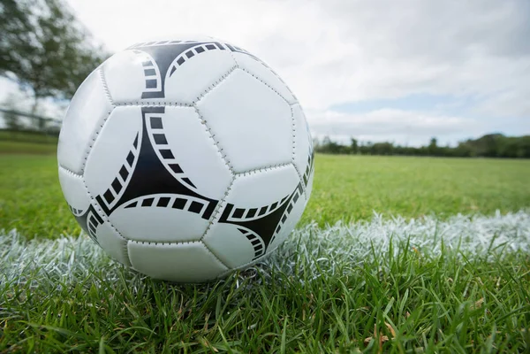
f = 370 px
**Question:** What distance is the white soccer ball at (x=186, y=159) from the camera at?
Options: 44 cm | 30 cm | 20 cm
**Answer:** 30 cm

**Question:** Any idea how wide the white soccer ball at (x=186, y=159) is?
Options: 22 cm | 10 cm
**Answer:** 22 cm

